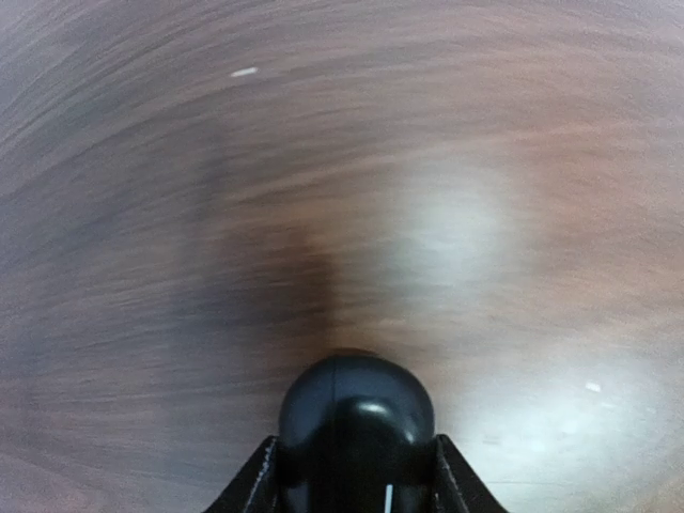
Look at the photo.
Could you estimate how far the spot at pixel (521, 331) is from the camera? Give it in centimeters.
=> 9.9 centimeters
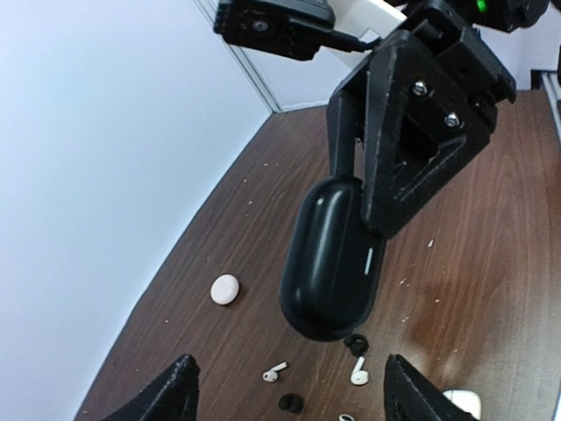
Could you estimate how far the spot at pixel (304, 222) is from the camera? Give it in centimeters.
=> 11.1 centimeters
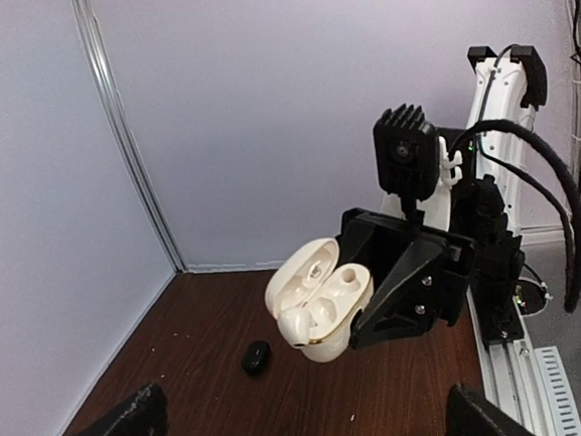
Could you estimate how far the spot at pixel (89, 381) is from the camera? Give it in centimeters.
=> 56.9 centimeters
